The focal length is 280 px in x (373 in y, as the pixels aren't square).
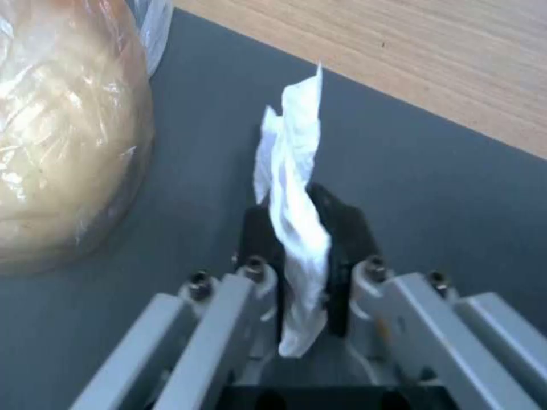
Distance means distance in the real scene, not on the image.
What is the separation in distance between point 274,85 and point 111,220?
101 millimetres

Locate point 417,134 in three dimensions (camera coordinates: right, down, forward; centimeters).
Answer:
(8.6, -3.2, 16.4)

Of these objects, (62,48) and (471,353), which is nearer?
(471,353)

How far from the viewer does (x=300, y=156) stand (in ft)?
0.37

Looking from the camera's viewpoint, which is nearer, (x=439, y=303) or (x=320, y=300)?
(x=439, y=303)

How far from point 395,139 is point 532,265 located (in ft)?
0.27

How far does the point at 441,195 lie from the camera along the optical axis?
0.15 meters

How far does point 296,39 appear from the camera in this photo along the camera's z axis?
0.19 m

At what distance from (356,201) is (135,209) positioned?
10.4 centimetres

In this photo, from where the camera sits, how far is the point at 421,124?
0.17 m

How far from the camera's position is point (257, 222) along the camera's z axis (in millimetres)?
100

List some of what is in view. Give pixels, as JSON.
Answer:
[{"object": "crumpled white tissue", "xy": [290, 142]}]

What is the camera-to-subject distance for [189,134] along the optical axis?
0.462 feet

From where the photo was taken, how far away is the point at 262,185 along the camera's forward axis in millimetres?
131

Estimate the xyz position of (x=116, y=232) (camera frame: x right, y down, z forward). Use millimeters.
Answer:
(-66, 8, 116)

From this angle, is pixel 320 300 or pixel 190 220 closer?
pixel 320 300

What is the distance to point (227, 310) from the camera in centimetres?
6.6

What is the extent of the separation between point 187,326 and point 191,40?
0.467ft
